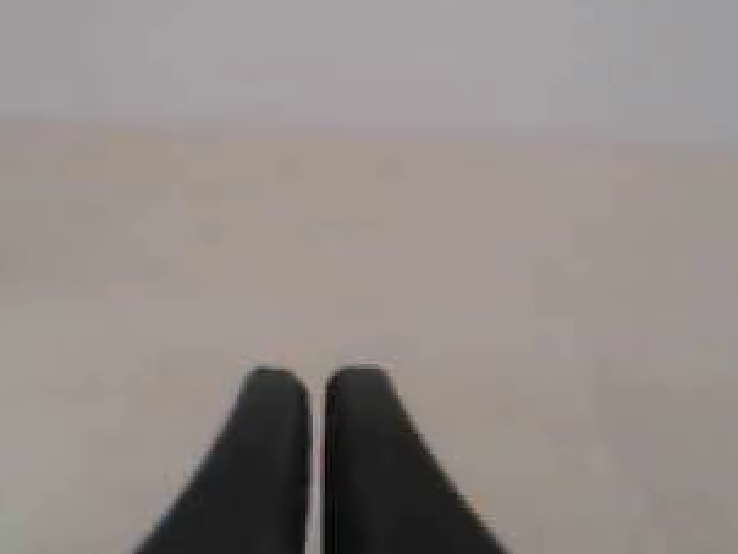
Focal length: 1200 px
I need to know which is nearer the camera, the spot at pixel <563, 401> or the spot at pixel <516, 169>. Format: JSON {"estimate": "spot at pixel <563, 401>"}
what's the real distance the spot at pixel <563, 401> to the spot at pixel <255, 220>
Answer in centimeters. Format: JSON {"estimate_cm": 18.0}
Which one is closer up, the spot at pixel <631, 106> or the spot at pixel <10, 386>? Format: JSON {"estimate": "spot at pixel <10, 386>"}
